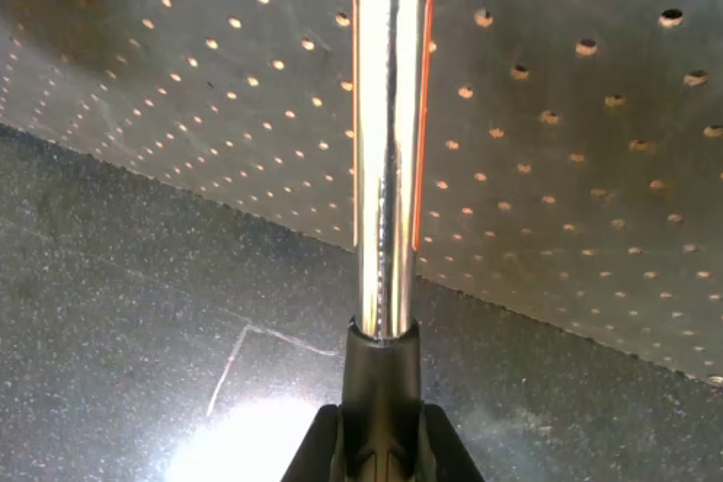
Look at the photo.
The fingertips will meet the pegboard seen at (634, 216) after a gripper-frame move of 8.5 centimeters right, 1.3 centimeters up and 7.9 centimeters forward.
